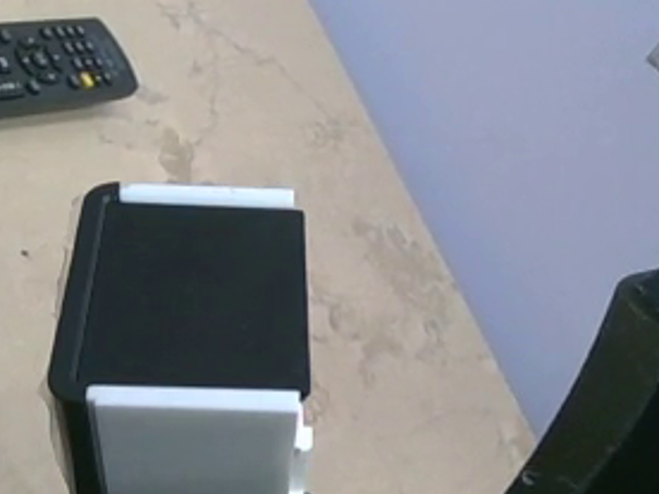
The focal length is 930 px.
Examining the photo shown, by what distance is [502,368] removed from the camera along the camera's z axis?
81.9 cm

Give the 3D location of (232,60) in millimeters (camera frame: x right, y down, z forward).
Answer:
(-70, -131, 676)

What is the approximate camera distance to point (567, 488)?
18.6 cm

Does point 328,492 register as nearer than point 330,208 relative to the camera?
Yes

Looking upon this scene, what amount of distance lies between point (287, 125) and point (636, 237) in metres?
0.29

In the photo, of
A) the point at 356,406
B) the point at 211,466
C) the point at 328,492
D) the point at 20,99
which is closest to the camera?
the point at 211,466

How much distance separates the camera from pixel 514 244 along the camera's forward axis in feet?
2.65

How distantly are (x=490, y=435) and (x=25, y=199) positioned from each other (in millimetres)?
412

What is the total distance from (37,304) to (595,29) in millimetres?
523

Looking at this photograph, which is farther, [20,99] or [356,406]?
[356,406]

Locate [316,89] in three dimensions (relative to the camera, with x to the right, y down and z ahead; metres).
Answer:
(-0.012, -0.123, 0.758)

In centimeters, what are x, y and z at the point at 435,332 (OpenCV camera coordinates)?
(8.0, 6.7, 72.0)

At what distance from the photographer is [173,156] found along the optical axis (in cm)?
56.2

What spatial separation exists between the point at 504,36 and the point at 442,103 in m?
0.07

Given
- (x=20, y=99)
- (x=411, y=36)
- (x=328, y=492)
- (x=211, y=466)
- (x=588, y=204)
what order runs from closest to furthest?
(x=211, y=466), (x=20, y=99), (x=328, y=492), (x=588, y=204), (x=411, y=36)

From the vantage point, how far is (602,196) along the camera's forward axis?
2.528 ft

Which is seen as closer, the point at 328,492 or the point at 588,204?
the point at 328,492

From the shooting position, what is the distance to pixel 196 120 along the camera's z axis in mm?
601

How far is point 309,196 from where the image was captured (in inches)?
26.30

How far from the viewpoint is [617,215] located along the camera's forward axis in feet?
2.52

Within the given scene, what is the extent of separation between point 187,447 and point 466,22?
0.77m

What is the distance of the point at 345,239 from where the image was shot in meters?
0.68
